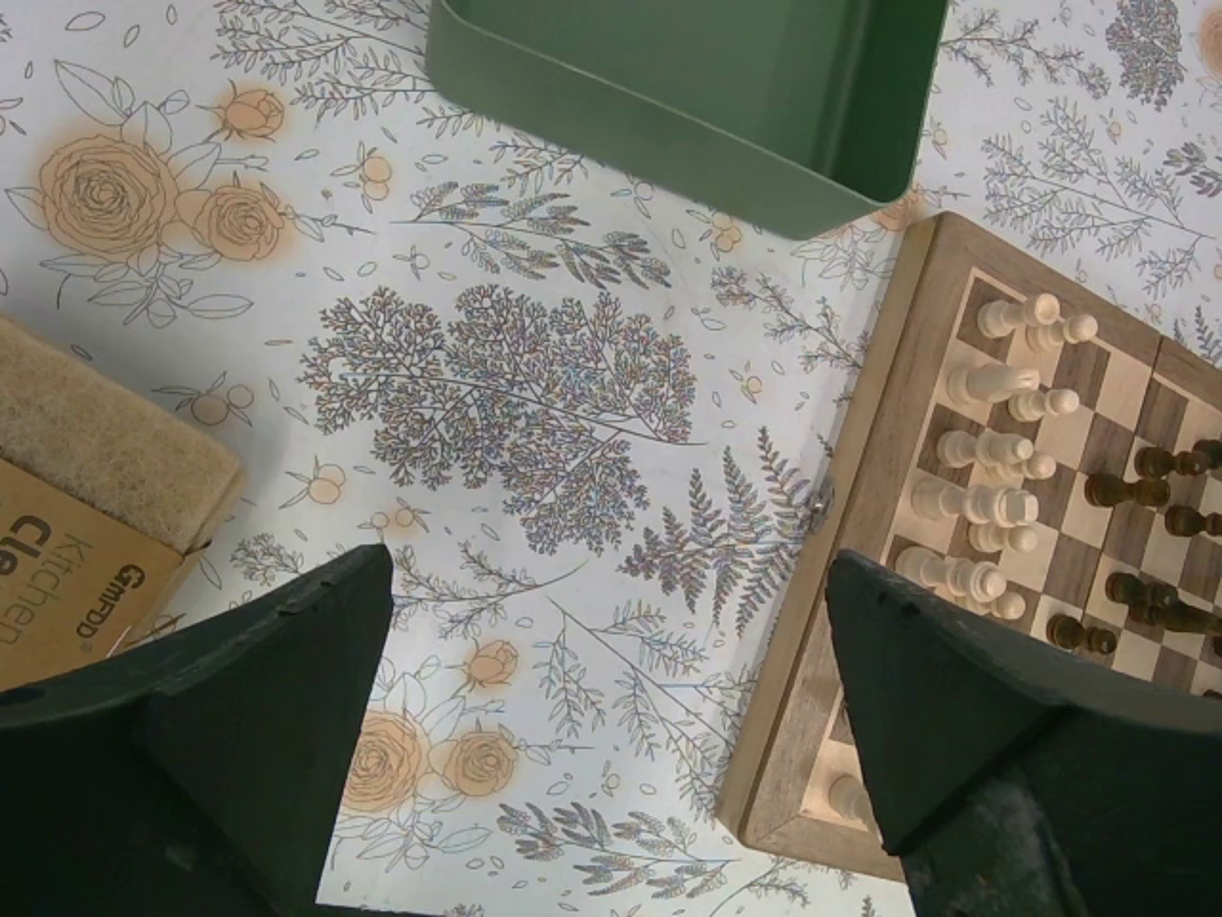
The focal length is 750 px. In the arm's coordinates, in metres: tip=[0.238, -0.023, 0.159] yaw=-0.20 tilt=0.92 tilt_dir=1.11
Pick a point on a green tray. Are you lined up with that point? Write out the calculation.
Green tray: at (770, 109)
Where the gripper would land if lowered straight down: (486, 517)
Error right in the image: about 0.120 m
Error up in the image: about 0.177 m
Image right, in the arm's axes = (cos(yaw), sin(yaw)) = (cos(-0.20), sin(-0.20)) = (0.980, -0.199)
Image up, in the arm's axes = (-sin(yaw), cos(yaw)) = (0.199, 0.980)
Move = error right * image right + error up * image up = 0.120 * (0.980, -0.199) + 0.177 * (0.199, 0.980) = (0.153, 0.150) m
New position = tip + move = (0.238, -0.023) + (0.153, 0.150) = (0.391, 0.127) m
Length of the move = sqrt(0.153^2 + 0.150^2) = 0.214 m
Lined up (within 0.02 m)? 0.214 >= 0.02, so no
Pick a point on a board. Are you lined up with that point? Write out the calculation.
Board: at (1152, 392)
Where the gripper would land if lowered straight down: (486, 517)
Error right in the image: about 0.326 m
Error up in the image: about 0.062 m
Image right, in the arm's axes = (cos(yaw), sin(yaw)) = (cos(-0.20), sin(-0.20)) = (0.980, -0.199)
Image up, in the arm's axes = (-sin(yaw), cos(yaw)) = (0.199, 0.980)
Move = error right * image right + error up * image up = 0.326 * (0.980, -0.199) + 0.062 * (0.199, 0.980) = (0.332, -0.004) m
New position = tip + move = (0.238, -0.023) + (0.332, -0.004) = (0.570, -0.027) m
Length of the move = sqrt(0.332^2 + (-0.004)^2) = 0.332 m
Lined up (within 0.02 m)? 0.332 >= 0.02, so no
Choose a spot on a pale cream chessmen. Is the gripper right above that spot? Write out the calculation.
Pale cream chessmen: at (999, 316)
Where the gripper would land if lowered straight down: (486, 517)
Error right in the image: about 0.221 m
Error up in the image: about 0.090 m
Image right, in the arm's axes = (cos(yaw), sin(yaw)) = (cos(-0.20), sin(-0.20)) = (0.980, -0.199)
Image up, in the arm's axes = (-sin(yaw), cos(yaw)) = (0.199, 0.980)
Move = error right * image right + error up * image up = 0.221 * (0.980, -0.199) + 0.090 * (0.199, 0.980) = (0.234, 0.044) m
New position = tip + move = (0.238, -0.023) + (0.234, 0.044) = (0.472, 0.021) m
Length of the move = sqrt(0.234^2 + 0.044^2) = 0.238 m
Lined up (within 0.02 m)? 0.238 >= 0.02, so no
